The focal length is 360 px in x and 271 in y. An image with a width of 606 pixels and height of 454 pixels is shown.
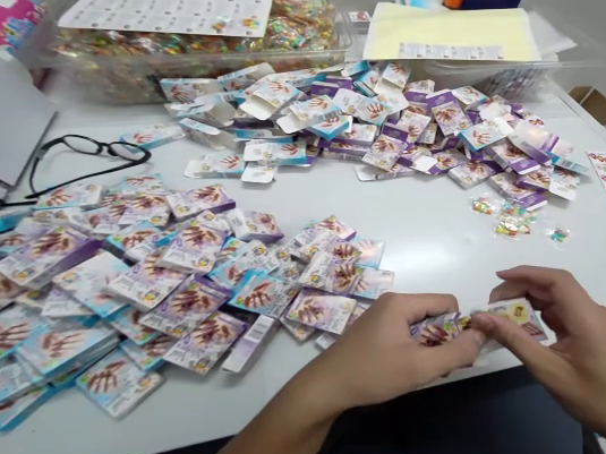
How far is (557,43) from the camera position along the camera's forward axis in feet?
1.364

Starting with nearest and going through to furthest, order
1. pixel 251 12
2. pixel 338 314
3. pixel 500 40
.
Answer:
pixel 338 314, pixel 500 40, pixel 251 12

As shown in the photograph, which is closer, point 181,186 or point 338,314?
point 338,314

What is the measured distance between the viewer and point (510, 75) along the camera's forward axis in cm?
48.1

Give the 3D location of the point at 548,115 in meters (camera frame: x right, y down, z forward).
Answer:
(0.442, -0.261, 0.533)

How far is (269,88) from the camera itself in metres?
0.476

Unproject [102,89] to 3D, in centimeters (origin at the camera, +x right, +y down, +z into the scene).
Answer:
(-30.0, -28.2, 59.3)

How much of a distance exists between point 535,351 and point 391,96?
0.446 m

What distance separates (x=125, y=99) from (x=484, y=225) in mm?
604

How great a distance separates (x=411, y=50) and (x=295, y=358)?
21.25 inches

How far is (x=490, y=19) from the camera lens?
1.532 ft

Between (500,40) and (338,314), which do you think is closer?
(338,314)

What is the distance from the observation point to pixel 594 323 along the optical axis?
19.9 centimetres

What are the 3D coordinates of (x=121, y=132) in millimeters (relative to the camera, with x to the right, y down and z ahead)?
(-260, -189, 582)

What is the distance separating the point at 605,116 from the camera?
938 millimetres

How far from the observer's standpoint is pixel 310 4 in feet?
1.958

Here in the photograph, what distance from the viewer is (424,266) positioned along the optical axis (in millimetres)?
443

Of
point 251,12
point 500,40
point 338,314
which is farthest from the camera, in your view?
point 251,12

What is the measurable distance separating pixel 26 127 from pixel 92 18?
0.726 ft

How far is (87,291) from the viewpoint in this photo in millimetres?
355

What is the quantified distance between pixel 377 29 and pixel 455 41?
133mm

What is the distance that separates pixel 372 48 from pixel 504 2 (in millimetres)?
362
